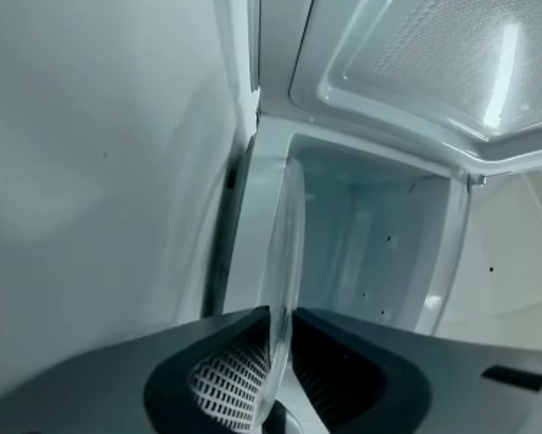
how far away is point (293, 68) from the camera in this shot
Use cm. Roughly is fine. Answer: Roughly 10cm
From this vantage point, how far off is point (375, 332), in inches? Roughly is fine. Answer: Roughly 3in
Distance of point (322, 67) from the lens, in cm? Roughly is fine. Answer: Roughly 9cm
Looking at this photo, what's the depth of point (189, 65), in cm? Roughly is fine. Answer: Roughly 7cm
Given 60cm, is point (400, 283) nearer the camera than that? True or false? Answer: True
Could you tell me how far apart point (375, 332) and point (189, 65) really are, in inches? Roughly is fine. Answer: Roughly 5in
